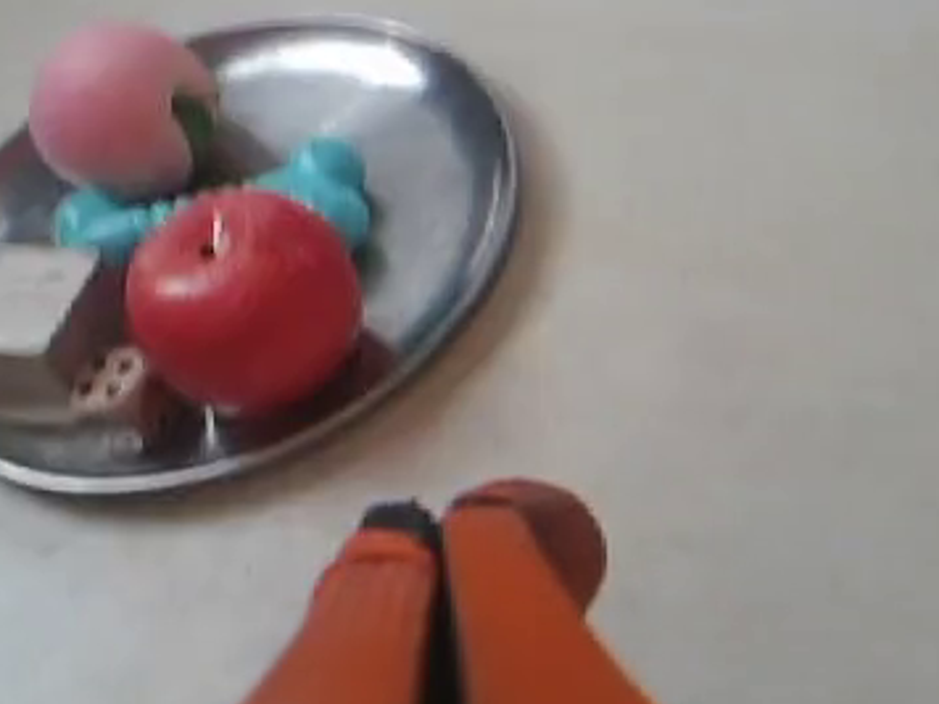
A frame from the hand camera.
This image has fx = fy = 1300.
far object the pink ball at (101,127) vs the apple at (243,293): the pink ball
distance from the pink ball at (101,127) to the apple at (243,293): 143 mm
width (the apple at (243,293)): 76 mm
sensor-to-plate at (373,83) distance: 590 mm
